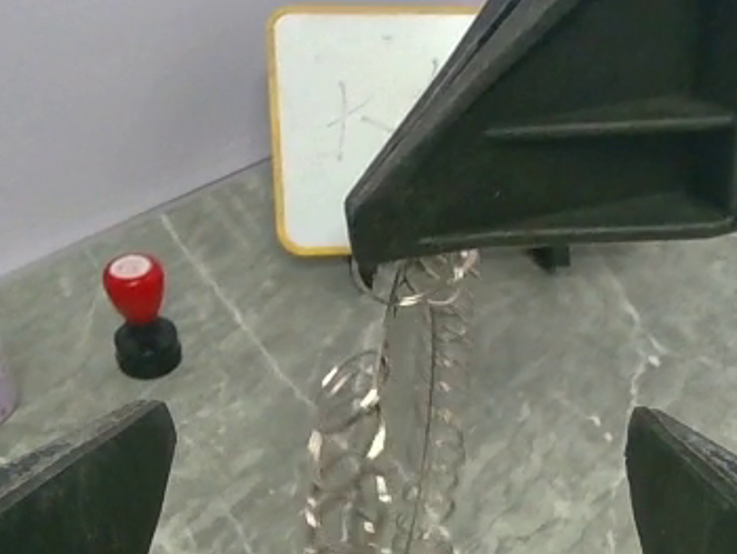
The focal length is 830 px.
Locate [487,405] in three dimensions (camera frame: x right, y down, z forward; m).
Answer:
(0.076, 0.082, 0.518)

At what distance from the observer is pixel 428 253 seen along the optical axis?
175mm

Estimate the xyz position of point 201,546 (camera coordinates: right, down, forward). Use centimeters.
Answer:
(-8.8, 14.2, 43.3)

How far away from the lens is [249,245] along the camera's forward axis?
659mm

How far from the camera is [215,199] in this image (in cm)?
71.4

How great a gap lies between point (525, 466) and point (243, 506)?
16.4cm

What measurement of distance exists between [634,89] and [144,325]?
0.413 meters

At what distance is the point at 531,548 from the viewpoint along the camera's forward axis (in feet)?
1.413

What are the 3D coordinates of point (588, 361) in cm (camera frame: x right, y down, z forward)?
(15.1, 5.8, 55.4)

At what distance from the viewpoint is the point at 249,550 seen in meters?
0.431

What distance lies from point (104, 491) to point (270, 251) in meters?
0.535

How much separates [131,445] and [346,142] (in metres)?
0.525

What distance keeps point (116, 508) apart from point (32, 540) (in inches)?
0.96

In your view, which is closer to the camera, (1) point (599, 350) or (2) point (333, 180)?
(1) point (599, 350)

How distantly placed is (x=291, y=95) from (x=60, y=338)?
24.8 centimetres

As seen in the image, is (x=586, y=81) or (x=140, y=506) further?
(x=586, y=81)

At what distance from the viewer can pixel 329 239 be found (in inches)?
24.13

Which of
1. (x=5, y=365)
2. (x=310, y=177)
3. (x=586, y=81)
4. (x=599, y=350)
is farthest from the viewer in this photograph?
(x=310, y=177)

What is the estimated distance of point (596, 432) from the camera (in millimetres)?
500

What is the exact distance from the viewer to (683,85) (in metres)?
0.166

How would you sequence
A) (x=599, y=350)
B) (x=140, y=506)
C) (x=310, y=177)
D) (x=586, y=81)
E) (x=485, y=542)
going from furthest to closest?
(x=310, y=177) → (x=599, y=350) → (x=485, y=542) → (x=586, y=81) → (x=140, y=506)

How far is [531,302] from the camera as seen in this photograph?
0.606 metres
